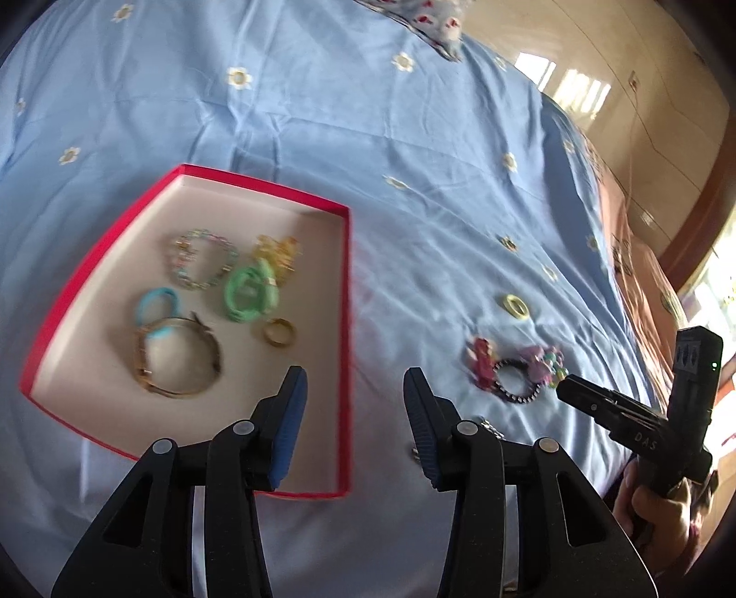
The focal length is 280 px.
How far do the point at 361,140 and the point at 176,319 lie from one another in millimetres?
429

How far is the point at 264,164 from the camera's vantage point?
0.348 m

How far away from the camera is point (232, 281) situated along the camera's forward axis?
0.665ft

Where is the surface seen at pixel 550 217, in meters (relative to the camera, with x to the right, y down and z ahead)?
(0.501, -0.217, 0.576)

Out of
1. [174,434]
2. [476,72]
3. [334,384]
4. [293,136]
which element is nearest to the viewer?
[174,434]

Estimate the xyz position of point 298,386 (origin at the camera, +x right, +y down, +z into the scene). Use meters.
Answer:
(-0.022, 0.033, 0.108)

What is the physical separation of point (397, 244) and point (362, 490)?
265 mm

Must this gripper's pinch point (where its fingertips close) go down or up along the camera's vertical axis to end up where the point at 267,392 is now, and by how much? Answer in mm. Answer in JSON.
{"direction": "down", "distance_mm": 23}

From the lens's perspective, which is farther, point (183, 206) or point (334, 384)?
point (183, 206)

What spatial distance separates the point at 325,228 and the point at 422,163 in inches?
11.50

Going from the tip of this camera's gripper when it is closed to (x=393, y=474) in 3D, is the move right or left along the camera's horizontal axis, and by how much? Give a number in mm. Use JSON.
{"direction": "right", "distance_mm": 25}

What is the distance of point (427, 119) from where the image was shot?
0.467m

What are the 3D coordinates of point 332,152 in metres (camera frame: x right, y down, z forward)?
(-0.036, -0.247, 0.420)

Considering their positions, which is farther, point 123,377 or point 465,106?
point 465,106

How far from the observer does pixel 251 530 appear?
0.043 metres

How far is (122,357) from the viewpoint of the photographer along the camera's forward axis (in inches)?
5.45

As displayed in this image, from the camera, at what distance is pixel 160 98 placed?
0.285 metres

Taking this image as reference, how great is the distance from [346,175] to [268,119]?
0.552 feet

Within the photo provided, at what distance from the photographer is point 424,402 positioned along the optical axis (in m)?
0.089

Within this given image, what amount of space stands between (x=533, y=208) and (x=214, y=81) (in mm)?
713

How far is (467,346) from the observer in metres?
0.258

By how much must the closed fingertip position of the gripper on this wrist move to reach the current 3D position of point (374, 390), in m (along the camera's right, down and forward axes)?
(0.014, 0.029, 0.066)

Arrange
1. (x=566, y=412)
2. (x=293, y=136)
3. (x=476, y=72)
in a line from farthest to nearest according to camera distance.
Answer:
(x=476, y=72), (x=293, y=136), (x=566, y=412)

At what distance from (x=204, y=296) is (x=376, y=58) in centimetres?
52.7

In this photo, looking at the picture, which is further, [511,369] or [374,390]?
[511,369]

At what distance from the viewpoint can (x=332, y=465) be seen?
0.151 metres

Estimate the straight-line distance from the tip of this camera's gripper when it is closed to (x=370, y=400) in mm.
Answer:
70
